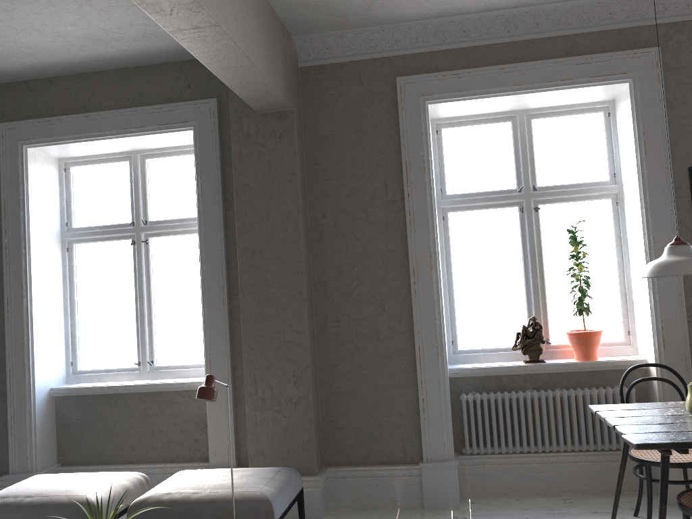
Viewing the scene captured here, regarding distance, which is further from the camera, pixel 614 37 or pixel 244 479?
pixel 614 37

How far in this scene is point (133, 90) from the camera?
452cm

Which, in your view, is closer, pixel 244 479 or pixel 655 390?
pixel 244 479

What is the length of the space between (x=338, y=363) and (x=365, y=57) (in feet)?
7.15

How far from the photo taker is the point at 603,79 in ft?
13.2

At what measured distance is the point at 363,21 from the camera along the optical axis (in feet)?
13.2

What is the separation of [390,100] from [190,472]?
2.77 m

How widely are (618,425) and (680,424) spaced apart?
0.29 meters

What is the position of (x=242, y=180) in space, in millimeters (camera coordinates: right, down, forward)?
(-898, -546, 4150)

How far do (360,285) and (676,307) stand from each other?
2080mm

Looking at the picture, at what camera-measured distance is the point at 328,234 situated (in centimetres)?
425

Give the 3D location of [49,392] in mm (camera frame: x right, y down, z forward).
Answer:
(-2505, 1038, 4655)

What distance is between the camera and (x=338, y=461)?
416 cm

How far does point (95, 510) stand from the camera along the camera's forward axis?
3236mm

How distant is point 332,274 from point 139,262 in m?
1.70

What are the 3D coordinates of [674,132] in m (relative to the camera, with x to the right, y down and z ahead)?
(2.01, -0.84, 3.96)

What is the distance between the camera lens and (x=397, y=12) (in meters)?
3.94

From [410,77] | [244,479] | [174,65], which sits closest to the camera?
[244,479]

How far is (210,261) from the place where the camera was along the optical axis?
4.33 m

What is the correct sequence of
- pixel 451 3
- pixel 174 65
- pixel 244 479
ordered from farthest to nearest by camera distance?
pixel 174 65, pixel 451 3, pixel 244 479

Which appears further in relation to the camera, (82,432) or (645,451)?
(82,432)

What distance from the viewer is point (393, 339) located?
415cm

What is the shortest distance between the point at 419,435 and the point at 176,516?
65.3 inches
